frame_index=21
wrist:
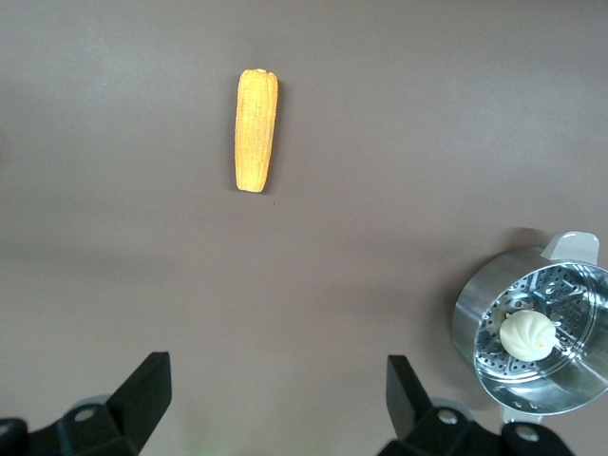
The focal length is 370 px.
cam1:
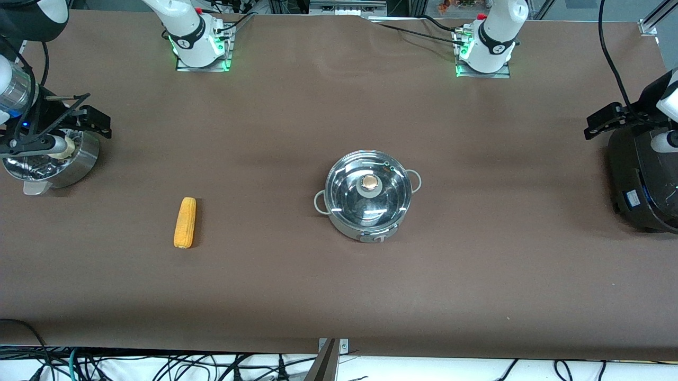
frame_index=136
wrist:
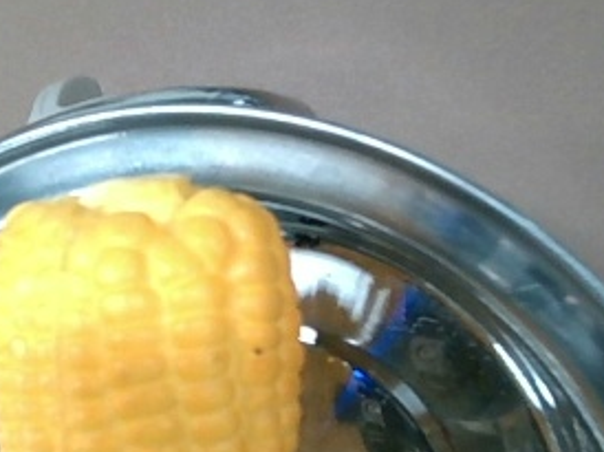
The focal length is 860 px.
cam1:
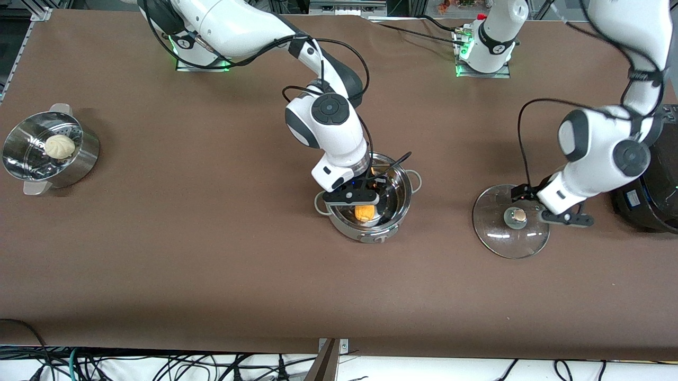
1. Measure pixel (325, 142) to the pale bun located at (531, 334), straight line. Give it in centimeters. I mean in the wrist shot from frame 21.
42.5 centimetres
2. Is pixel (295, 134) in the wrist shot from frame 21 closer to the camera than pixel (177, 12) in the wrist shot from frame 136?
no
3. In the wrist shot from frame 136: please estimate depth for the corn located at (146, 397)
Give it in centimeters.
11.4 centimetres
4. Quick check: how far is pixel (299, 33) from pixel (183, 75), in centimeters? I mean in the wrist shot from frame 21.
16.3 centimetres
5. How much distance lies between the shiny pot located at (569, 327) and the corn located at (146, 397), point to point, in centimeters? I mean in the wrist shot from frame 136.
8.3 centimetres
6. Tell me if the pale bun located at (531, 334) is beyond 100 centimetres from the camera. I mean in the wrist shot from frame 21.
no
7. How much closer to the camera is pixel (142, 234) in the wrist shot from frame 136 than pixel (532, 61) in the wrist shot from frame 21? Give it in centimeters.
38.4 centimetres
